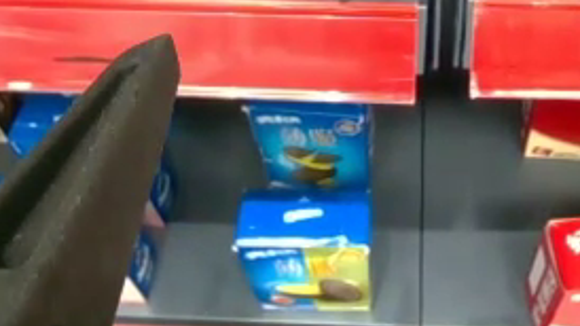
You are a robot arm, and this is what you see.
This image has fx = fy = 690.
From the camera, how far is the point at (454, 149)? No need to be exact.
70 cm.
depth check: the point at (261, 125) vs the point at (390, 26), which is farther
The point at (261, 125).
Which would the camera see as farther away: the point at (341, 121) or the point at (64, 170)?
The point at (341, 121).
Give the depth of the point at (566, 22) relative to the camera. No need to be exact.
24 cm.
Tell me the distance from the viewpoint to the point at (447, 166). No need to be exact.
69 cm.
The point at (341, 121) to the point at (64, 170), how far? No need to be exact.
49 cm.
